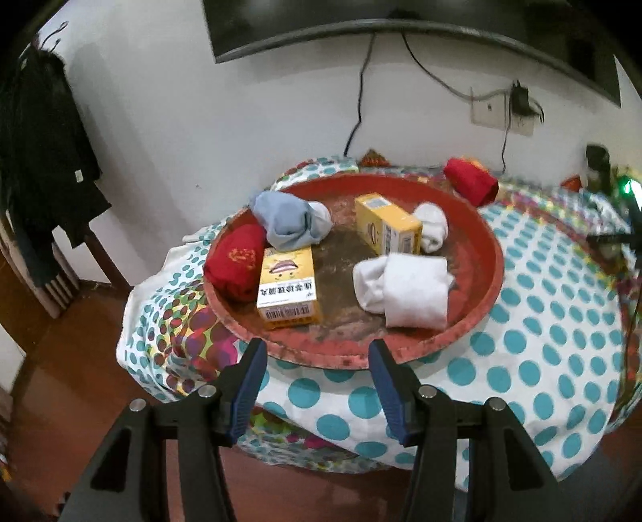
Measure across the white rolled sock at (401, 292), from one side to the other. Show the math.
Actual size ~ 5.9 cm
Opposite edges: (400, 327), (404, 253)
Size in the image = sqrt((404 - 400)**2 + (327 - 253)**2) = 74 px
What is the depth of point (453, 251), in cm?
25.7
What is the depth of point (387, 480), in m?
0.512
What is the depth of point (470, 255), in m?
0.247
